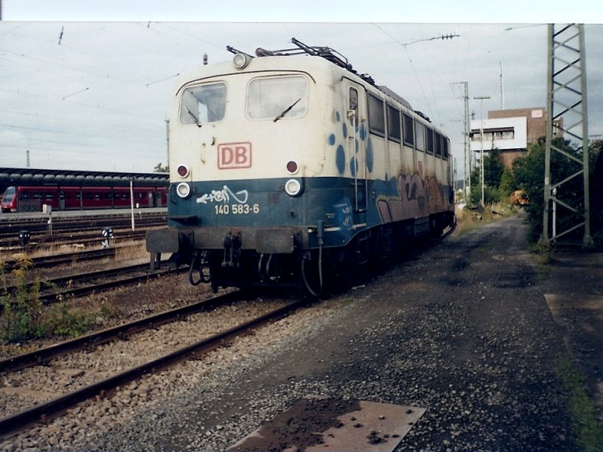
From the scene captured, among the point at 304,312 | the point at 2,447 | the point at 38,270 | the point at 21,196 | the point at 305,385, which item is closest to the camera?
the point at 2,447

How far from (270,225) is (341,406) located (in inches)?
136

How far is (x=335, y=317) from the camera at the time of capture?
7349mm

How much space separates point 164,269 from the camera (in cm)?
1205

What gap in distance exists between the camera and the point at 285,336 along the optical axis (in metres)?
6.55

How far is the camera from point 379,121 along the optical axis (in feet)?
31.6

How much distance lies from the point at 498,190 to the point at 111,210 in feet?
77.4

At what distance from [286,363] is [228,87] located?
402 centimetres

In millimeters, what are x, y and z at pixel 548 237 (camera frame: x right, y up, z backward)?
(5508, -256, -13132)

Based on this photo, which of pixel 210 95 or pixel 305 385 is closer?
pixel 305 385

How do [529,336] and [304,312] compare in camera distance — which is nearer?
[529,336]

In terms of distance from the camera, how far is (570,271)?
10.2 m

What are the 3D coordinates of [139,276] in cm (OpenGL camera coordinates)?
(-298, -93, -1081)

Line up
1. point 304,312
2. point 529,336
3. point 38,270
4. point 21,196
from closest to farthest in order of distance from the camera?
point 529,336 → point 304,312 → point 38,270 → point 21,196

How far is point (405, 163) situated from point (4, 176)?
1773 centimetres

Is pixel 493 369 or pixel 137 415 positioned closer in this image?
pixel 137 415

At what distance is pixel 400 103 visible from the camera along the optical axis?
11.3m

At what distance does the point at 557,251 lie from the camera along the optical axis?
504 inches

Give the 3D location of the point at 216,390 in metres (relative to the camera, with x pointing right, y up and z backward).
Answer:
(-0.71, -1.37, -4.90)

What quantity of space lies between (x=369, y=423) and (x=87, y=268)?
975cm

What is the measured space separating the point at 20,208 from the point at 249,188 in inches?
1030

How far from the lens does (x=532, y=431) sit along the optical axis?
397 cm

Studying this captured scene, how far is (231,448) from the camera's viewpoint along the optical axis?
383 centimetres
